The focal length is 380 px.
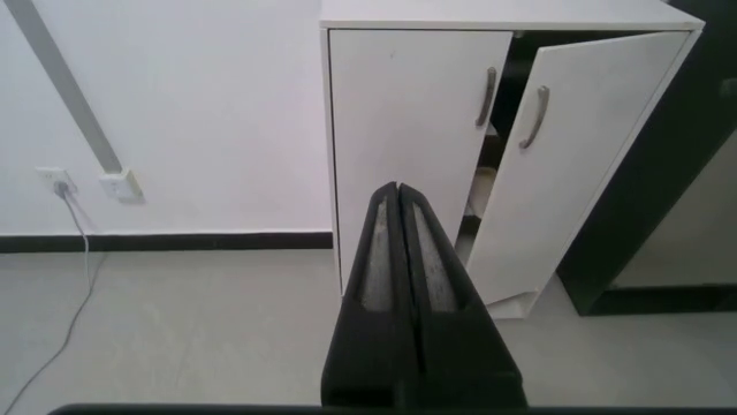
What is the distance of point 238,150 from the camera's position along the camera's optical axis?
1.04 m

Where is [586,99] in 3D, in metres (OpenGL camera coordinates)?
(0.376, 0.191, -0.639)

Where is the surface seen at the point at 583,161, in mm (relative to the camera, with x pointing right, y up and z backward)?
(424, 97, -732)

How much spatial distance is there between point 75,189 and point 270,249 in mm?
598

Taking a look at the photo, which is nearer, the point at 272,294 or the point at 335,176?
the point at 335,176

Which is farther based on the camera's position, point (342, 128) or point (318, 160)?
point (318, 160)

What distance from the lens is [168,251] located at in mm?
1292

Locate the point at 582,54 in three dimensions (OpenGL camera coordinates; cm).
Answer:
(33.7, 24.5, -58.4)

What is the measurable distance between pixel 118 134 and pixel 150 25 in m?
0.32

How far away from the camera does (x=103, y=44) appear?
83.5cm

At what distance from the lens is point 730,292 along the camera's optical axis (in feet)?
3.78

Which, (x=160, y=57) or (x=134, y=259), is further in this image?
(x=134, y=259)

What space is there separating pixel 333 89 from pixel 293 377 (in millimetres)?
790

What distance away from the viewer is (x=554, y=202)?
0.80 m

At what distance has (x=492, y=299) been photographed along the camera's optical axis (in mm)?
1056

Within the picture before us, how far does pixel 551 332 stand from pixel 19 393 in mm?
1484

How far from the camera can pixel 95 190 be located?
44.05 inches

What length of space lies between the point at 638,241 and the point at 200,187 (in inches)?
46.48

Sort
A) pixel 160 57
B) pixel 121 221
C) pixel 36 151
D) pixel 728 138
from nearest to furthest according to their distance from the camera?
pixel 728 138
pixel 160 57
pixel 36 151
pixel 121 221

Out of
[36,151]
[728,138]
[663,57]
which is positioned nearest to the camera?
[663,57]

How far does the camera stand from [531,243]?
901 mm

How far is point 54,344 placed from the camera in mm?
1077

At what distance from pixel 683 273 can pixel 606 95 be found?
748 millimetres
